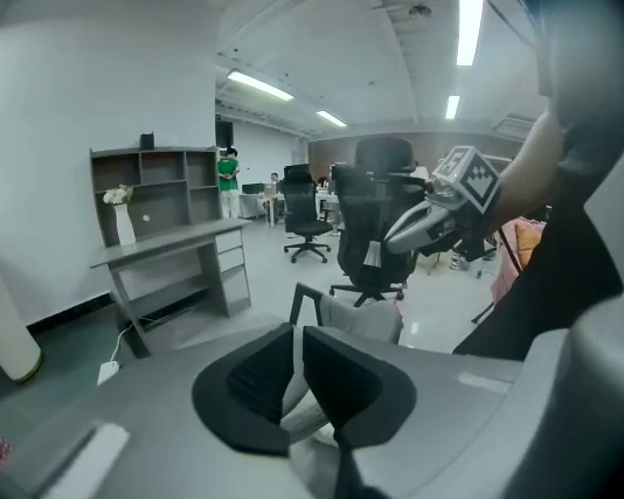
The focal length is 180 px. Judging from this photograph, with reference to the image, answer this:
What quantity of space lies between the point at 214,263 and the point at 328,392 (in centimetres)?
125.8

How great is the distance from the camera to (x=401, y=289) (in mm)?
1474

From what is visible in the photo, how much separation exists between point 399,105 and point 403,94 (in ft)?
2.07

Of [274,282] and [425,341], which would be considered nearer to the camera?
[425,341]

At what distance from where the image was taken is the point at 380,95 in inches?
115.71

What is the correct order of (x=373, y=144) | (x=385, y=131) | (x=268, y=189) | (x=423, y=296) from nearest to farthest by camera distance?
(x=373, y=144), (x=423, y=296), (x=268, y=189), (x=385, y=131)

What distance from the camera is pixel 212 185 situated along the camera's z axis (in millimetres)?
1275

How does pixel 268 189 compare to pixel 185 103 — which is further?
pixel 268 189

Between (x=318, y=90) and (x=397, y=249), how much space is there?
4215 millimetres

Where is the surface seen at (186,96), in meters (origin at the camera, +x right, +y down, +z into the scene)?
(-0.979, -1.222, 0.902)

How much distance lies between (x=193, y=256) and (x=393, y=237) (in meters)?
1.50

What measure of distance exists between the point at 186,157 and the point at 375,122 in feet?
17.96

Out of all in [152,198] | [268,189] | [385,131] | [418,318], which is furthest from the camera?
[385,131]

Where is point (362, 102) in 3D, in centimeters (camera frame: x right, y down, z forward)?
(128.2, -346.7, 335.7)

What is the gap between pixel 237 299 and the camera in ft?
4.36

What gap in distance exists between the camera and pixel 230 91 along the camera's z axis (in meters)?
2.45

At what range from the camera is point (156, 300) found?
94.0 centimetres

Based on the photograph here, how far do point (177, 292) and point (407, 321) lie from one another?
1.76m

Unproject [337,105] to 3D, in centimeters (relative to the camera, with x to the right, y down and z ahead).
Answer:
(69.7, -356.8, 361.5)

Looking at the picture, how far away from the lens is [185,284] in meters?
1.16

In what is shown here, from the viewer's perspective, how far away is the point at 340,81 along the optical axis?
2518 mm

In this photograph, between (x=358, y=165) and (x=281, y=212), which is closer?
(x=358, y=165)

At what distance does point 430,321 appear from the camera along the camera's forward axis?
1227 millimetres
